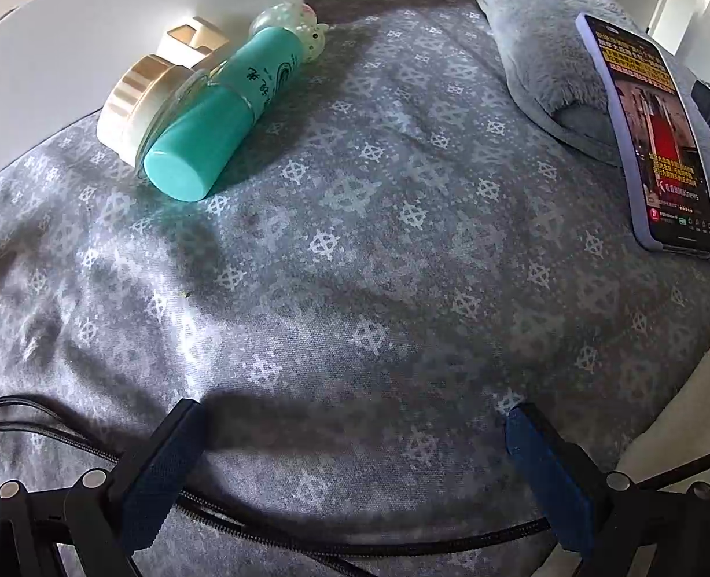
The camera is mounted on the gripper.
The photo places the point at (367, 69) at a depth of 194 mm.
The range from the camera to the point at (483, 411) is 112 mm.
The point at (452, 507) has a depth from the camera of 99 mm.
Depth-wise, of the point at (363, 344) and the point at (164, 217), the nearer is the point at (363, 344).
The distance from the camera to the point at (208, 260) is 136 mm.
The camera sees the point at (208, 300) at a depth of 128 mm.
